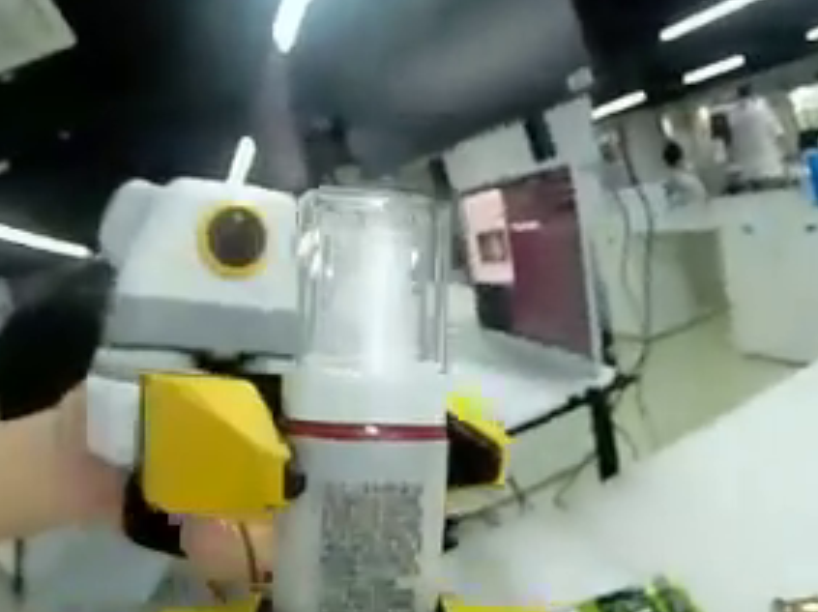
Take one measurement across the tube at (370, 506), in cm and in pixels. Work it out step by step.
True span: about 2.4 cm
Opposite edges: (293, 502), (441, 510)
Span in the image = sqrt((441 - 293)^2 + (510 - 502)^2) = 148 px
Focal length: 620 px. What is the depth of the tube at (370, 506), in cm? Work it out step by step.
Distance = focal length * true span / span in the image = 620 * 2.4 / 148 = 10.1 cm
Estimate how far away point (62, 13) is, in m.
2.35
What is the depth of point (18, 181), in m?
4.65
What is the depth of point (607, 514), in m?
0.61
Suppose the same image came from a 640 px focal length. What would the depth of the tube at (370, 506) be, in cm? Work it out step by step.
Distance = focal length * true span / span in the image = 640 * 2.4 / 148 = 10.4 cm
